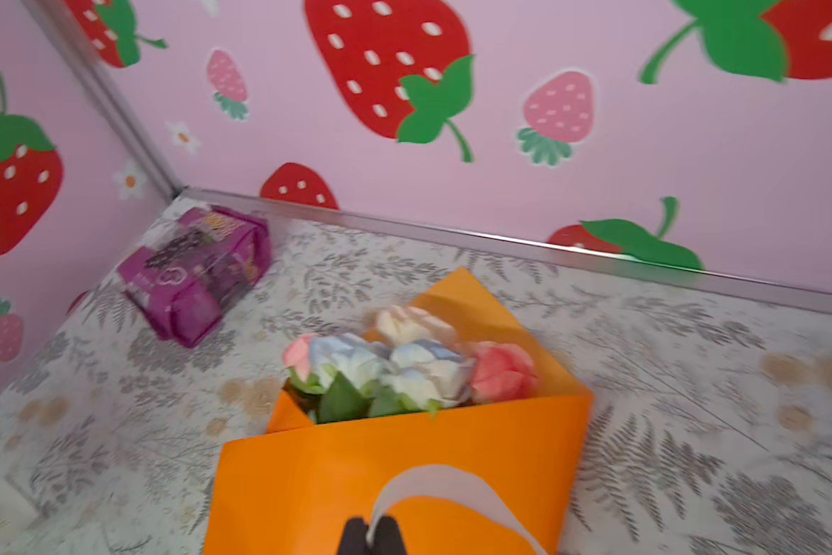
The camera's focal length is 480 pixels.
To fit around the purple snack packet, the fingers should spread 117 mm.
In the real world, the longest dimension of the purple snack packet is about 171 mm.
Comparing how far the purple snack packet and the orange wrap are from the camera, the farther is the purple snack packet.
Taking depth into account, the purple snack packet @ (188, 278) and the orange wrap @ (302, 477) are 274 mm apart.
